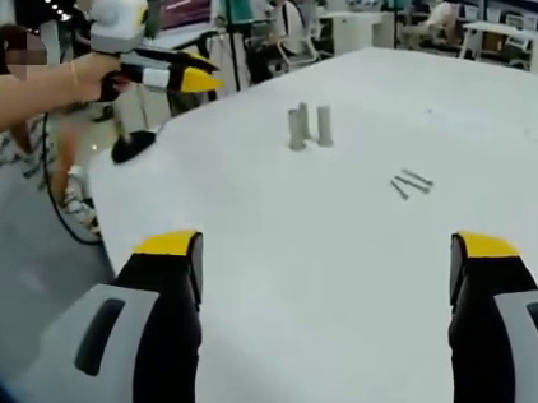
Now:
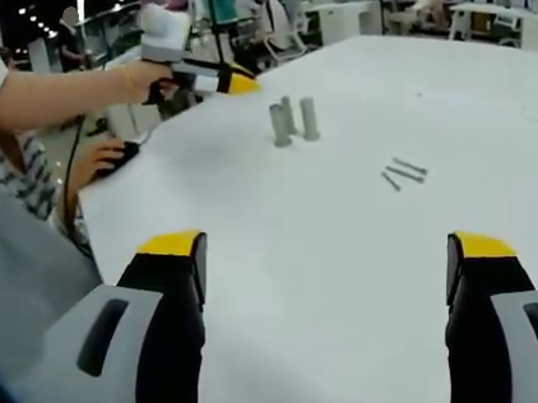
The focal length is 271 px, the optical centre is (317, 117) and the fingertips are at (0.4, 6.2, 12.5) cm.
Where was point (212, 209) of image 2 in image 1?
[223, 206]
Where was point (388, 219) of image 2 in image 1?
[395, 226]
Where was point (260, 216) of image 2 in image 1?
[272, 214]
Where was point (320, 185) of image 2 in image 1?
[332, 189]
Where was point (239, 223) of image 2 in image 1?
[249, 221]
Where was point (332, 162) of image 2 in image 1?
[343, 168]
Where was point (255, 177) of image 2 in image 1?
[268, 178]
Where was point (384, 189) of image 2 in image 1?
[392, 198]
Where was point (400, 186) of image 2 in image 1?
[408, 195]
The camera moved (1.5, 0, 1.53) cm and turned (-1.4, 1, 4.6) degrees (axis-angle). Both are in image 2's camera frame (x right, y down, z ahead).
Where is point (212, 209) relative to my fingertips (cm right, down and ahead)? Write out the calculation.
Match in image 1: (223, 206)
Lens distortion: too large to triangulate
Estimated depth ≈ 29.6 cm
Right of the camera ≈ -12.7 cm
Down from the camera ≈ 11.1 cm
From the fingertips = (right, down, depth) - fingertips = (-12.7, 11.1, 29.6) - (0.4, 6.2, 12.5) = (-13.1, 4.9, 17.1) cm
Would closing now pinch that exact spot? no
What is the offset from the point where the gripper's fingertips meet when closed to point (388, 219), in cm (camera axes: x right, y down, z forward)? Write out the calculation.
Match in image 1: (395, 226)
Lens distortion: too large to triangulate
Estimated depth ≈ 25.4 cm
Right of the camera ≈ 7.1 cm
Down from the camera ≈ 10.3 cm
From the fingertips = (right, down, depth) - fingertips = (7.1, 10.3, 25.4) - (0.4, 6.2, 12.5) = (6.7, 4.1, 12.9) cm
Would closing now pinch that exact spot? no
